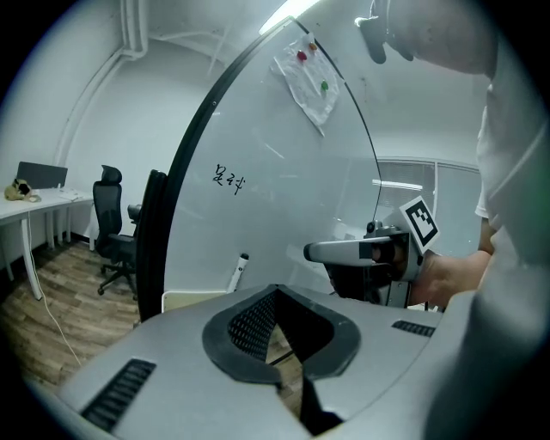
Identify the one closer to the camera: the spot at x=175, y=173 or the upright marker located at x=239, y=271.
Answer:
spot at x=175, y=173
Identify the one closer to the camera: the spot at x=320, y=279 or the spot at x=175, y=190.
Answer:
spot at x=175, y=190
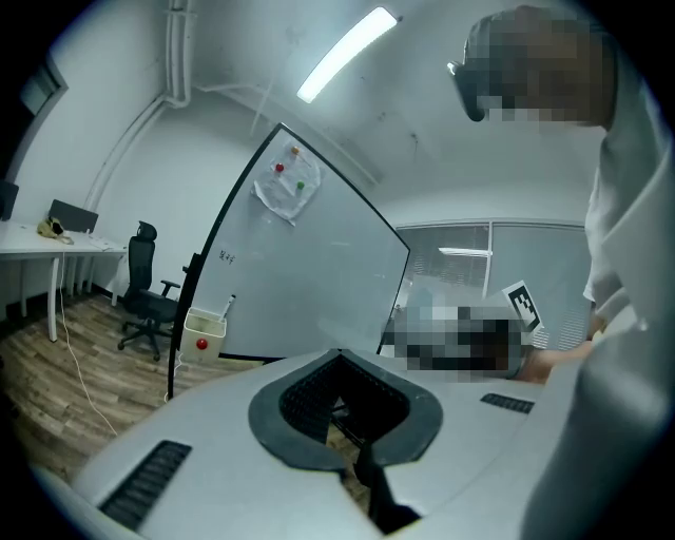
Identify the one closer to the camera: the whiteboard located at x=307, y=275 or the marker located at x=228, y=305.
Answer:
marker
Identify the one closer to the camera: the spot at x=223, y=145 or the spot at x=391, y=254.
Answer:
spot at x=391, y=254
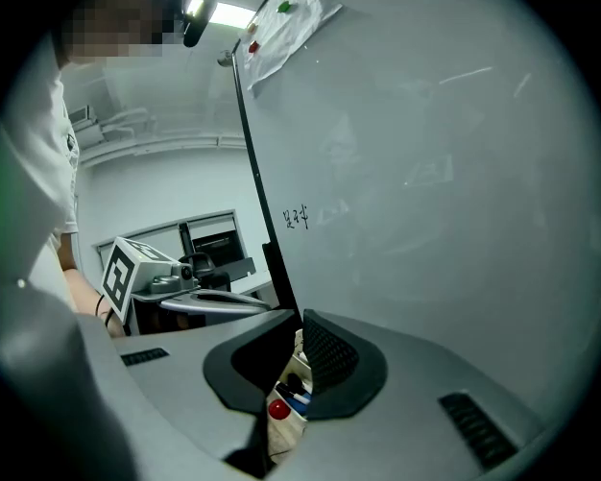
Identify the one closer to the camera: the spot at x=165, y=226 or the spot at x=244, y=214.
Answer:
spot at x=165, y=226
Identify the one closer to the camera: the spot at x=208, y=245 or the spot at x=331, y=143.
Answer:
spot at x=331, y=143
